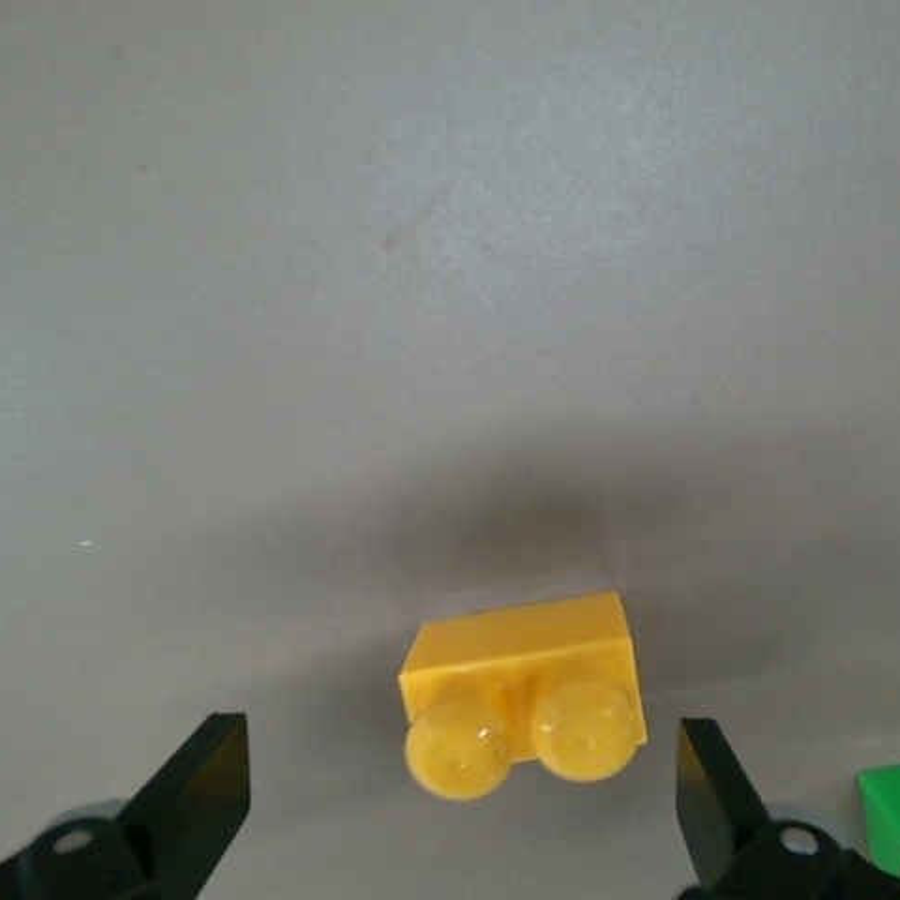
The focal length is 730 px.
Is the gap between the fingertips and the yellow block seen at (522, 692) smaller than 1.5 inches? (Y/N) Y
